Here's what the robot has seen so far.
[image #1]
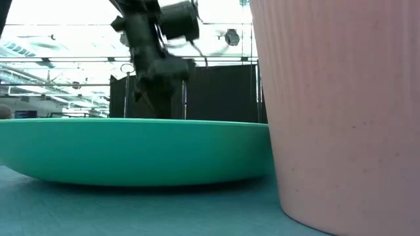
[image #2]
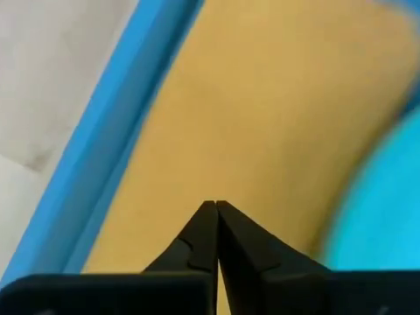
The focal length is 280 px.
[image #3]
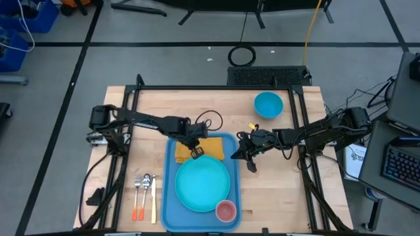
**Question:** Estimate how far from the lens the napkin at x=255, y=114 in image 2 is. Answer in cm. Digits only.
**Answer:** 15.3

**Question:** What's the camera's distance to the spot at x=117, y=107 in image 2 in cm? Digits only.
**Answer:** 13.0

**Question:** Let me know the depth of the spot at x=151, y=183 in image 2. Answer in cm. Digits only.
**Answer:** 14.7

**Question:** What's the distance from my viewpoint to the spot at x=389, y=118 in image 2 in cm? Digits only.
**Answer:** 16.0

